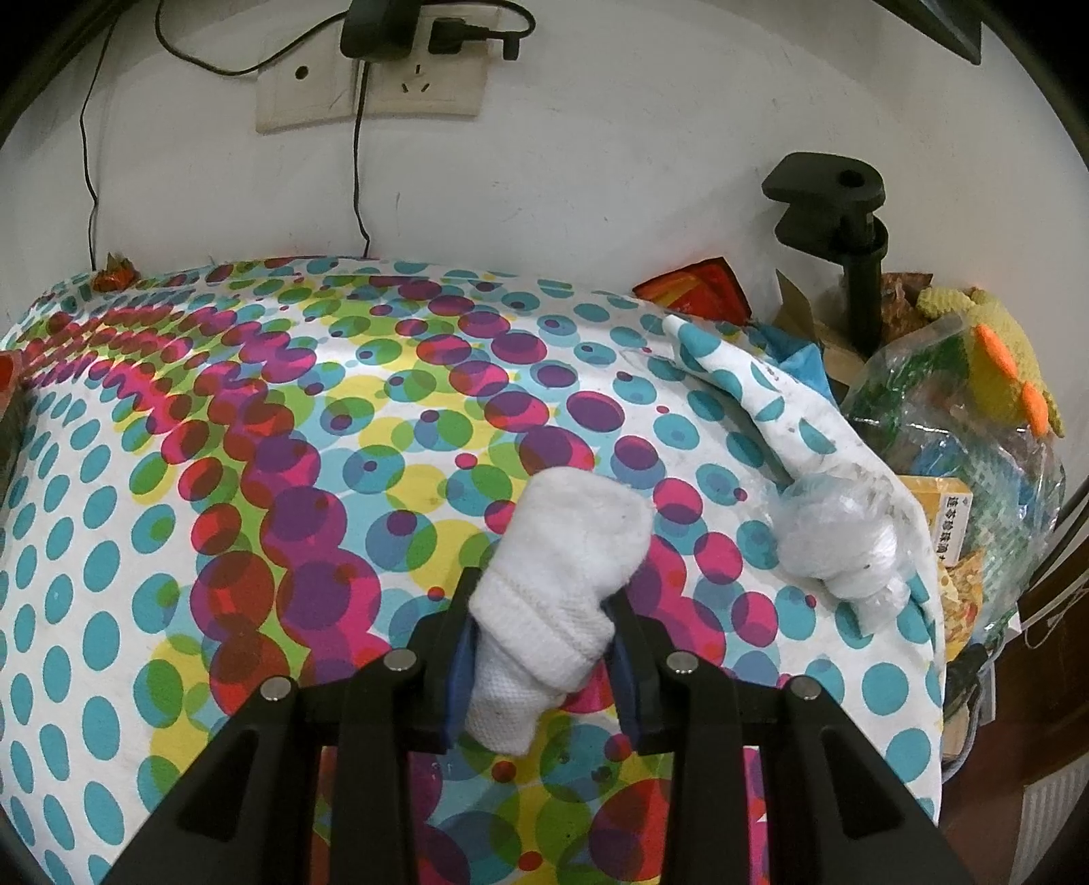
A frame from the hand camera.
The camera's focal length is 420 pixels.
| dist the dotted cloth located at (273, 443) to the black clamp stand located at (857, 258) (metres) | 0.331 |
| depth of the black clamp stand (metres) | 0.174 |
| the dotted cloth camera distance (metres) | 0.152 |
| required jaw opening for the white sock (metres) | 0.033 |
